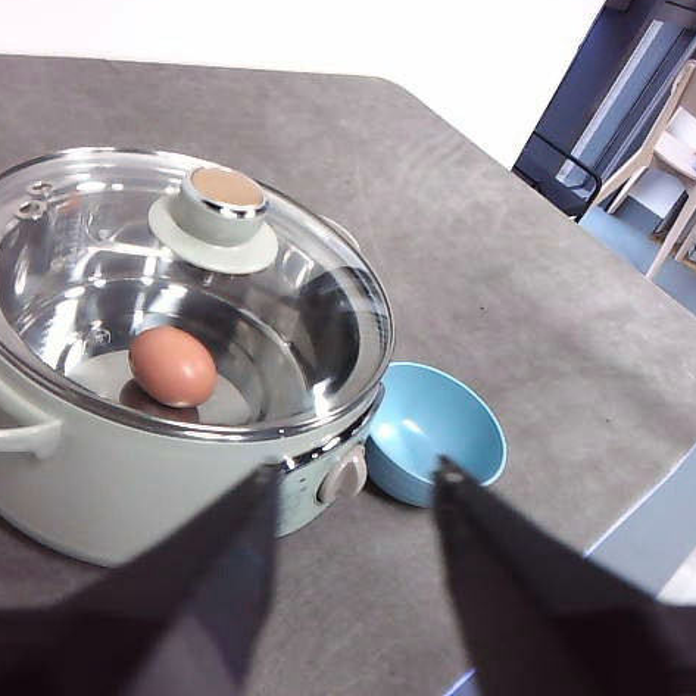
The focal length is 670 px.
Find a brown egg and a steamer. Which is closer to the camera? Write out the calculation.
Brown egg: at (174, 367), depth ≈ 38.9 cm
Steamer: at (140, 430), depth ≈ 28.6 cm
Comparison: 28.6 < 38.9
Closer: steamer
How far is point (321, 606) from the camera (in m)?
0.405
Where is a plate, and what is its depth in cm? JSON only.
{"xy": [431, 430], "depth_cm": 52.7}
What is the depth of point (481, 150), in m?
1.101
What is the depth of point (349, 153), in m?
0.906
